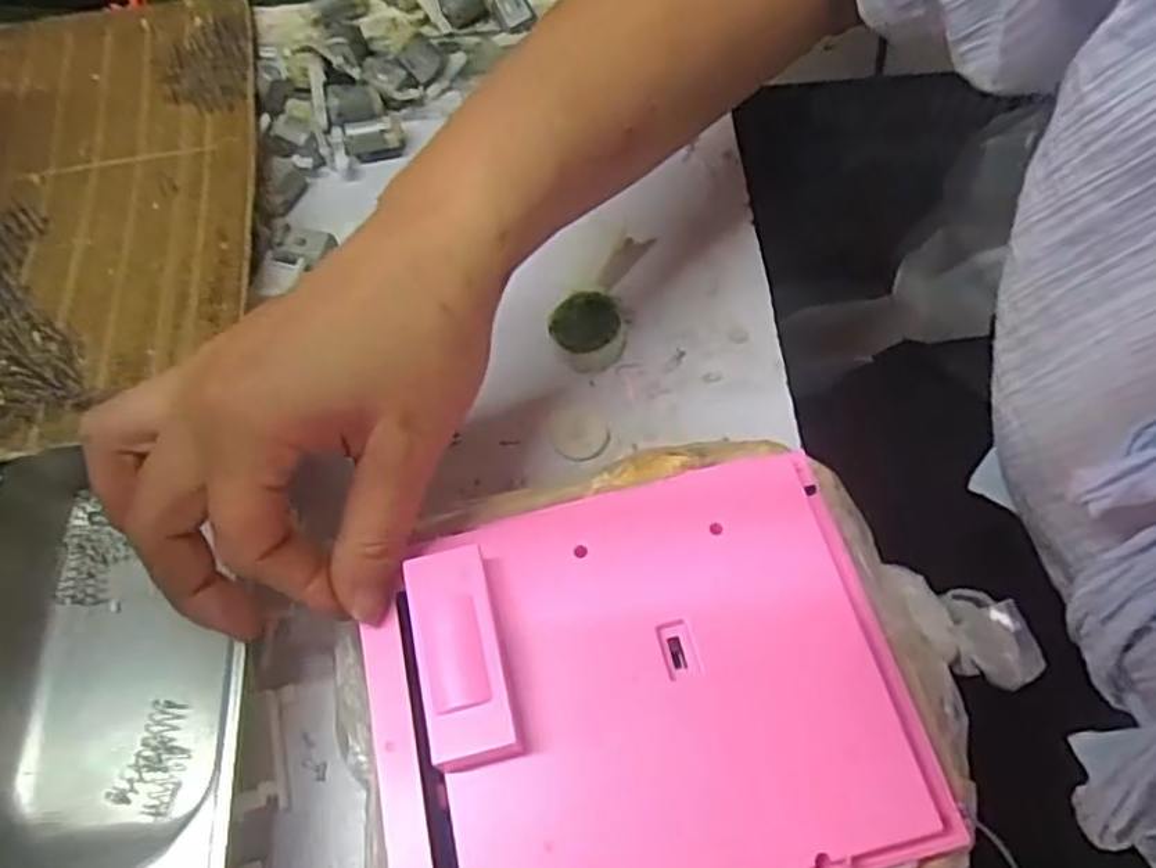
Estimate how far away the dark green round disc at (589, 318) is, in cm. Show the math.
Edges: (547, 322), (621, 322)
Real size ~ 3.3 cm
Size in pixels = 621 - 547 = 74 px
Focal length ~ 840 px
Distance from the camera = focal length * real size / size in pixels = 840 * 3.3 / 74 = 37.5 cm
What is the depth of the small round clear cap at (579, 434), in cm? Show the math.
Edges: (549, 434), (611, 434)
Real size ~ 2.6 cm
Size in pixels = 611 - 549 = 62 px
Distance from the camera = focal length * real size / size in pixels = 840 * 2.6 / 62 = 35.2 cm
